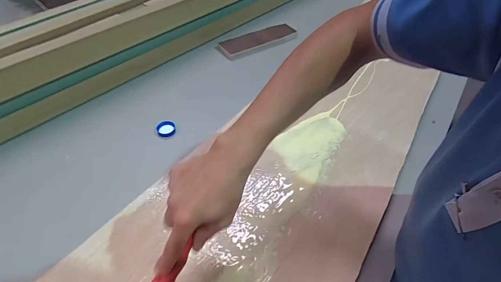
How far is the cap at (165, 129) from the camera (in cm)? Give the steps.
Opposite edges: (156, 129), (175, 129)
True span: about 4.5 cm
Apparent span = 175 - 156 = 19 px
Focal length: about 290 px
Depth = focal length * true span / apparent span = 290 * 4.5 / 19 = 68.7 cm
